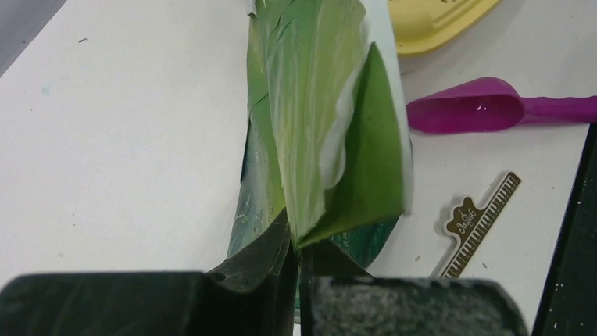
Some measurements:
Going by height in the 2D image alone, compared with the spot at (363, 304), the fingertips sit higher.
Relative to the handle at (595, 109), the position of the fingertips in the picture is lower.
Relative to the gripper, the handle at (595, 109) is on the right.
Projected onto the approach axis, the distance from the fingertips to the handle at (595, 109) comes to 18.9 centimeters.
